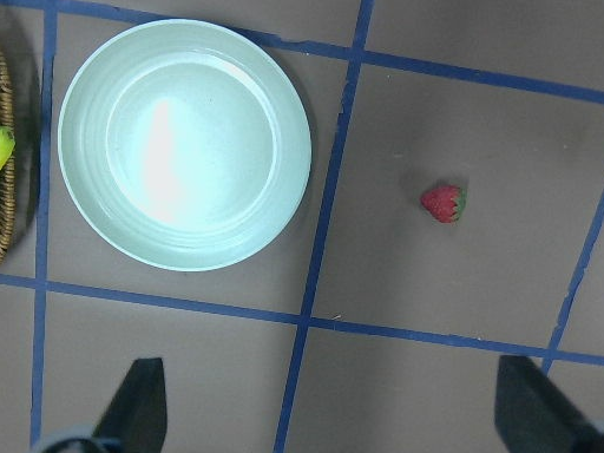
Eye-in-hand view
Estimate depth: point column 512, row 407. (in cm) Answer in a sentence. Point column 512, row 407 sits about 13.5 cm away.
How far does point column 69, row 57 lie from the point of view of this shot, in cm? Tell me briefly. Somewhere near 42.7 cm.
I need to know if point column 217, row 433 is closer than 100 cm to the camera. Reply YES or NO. YES.
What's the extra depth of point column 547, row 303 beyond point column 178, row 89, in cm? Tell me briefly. 7.8 cm.
